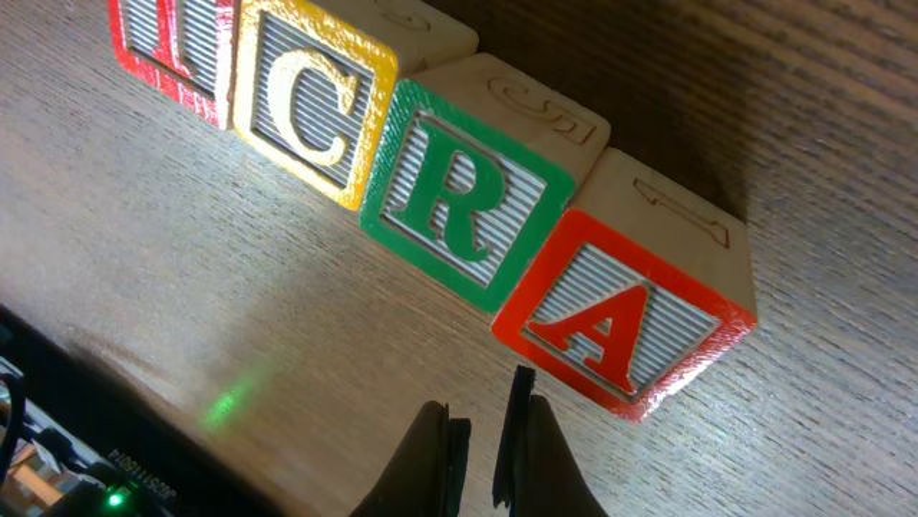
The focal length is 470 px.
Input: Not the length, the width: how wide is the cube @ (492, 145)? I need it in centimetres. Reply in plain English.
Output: The cube @ (492, 145): about 3.0 cm.
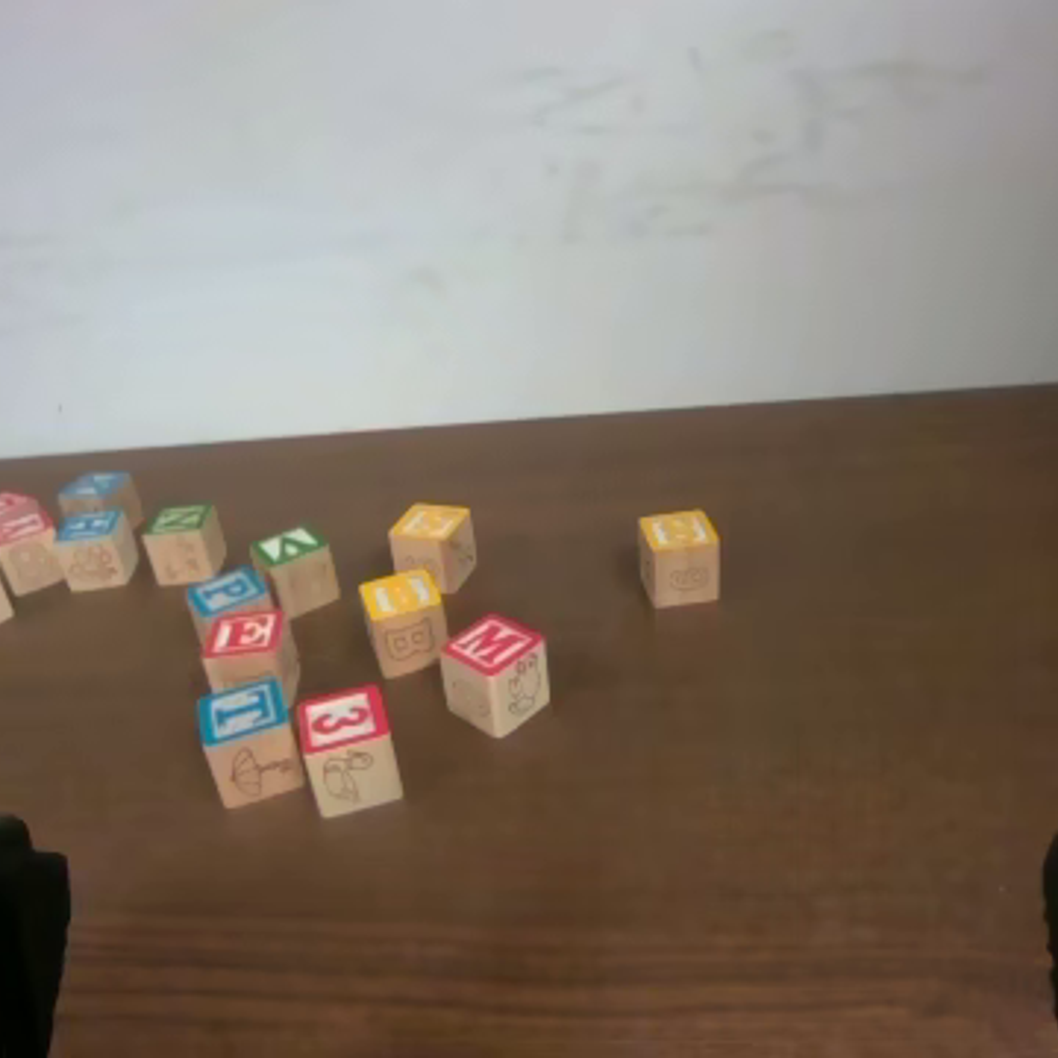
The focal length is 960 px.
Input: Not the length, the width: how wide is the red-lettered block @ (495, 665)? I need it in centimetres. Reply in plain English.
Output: The red-lettered block @ (495, 665): about 3.9 cm.
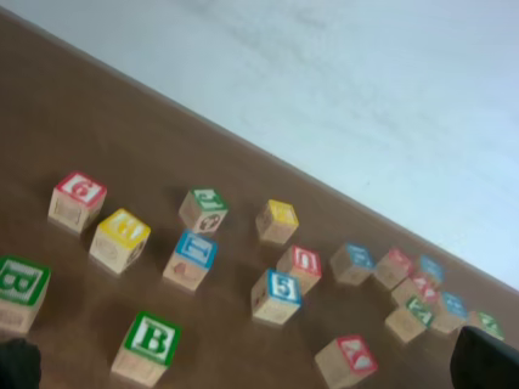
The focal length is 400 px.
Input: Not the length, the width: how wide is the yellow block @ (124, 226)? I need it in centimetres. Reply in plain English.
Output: The yellow block @ (124, 226): about 3.0 cm.
